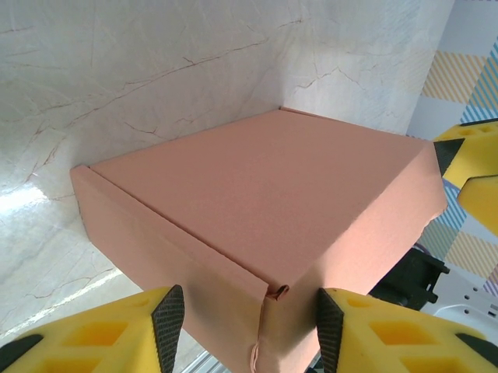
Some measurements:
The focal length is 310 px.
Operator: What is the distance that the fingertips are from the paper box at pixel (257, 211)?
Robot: 1.1 inches
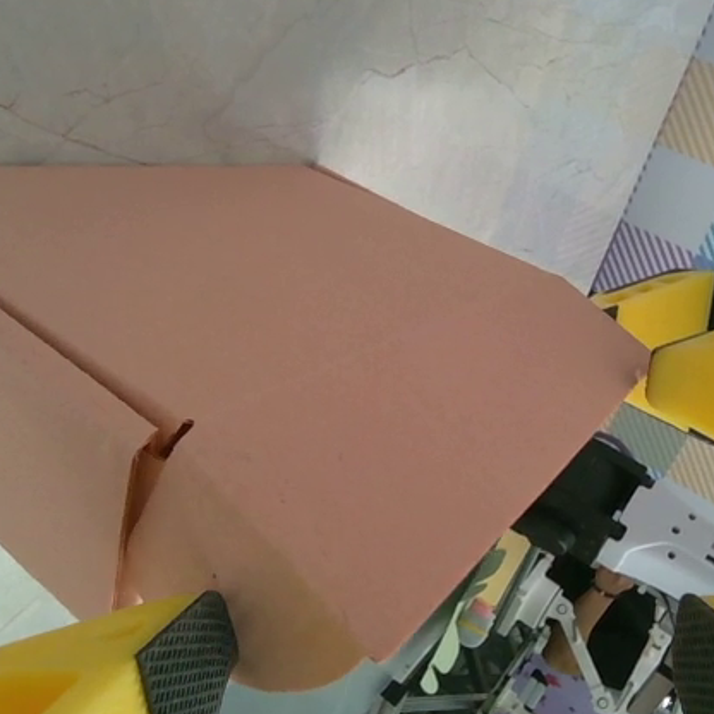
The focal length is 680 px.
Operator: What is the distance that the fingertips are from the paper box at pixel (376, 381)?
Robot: 1.9 inches
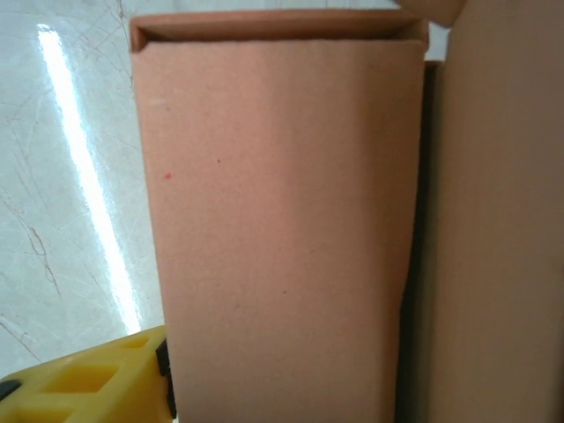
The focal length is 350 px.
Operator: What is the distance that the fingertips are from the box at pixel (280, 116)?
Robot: 2.5 inches
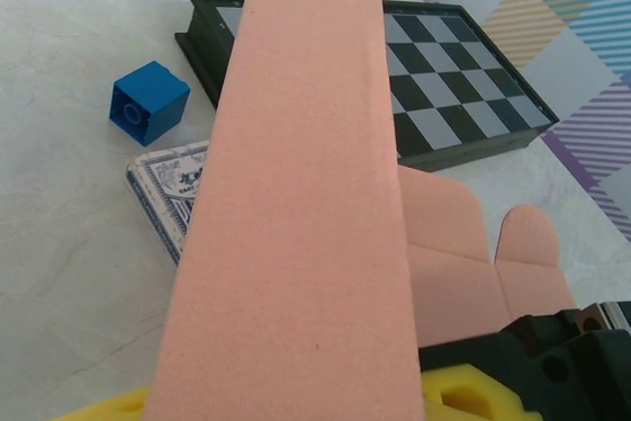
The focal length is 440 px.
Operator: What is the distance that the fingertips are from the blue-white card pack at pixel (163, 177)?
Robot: 7.7 inches
